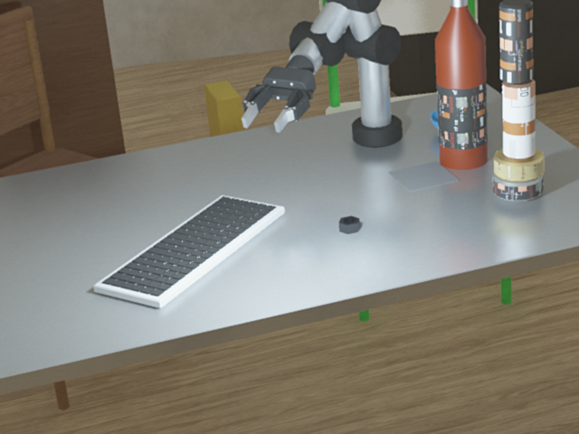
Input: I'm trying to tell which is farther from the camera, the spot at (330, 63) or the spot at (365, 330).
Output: the spot at (365, 330)
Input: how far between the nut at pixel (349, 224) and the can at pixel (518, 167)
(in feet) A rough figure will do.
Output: 1 ft
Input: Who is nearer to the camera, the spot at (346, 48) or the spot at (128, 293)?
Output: the spot at (128, 293)
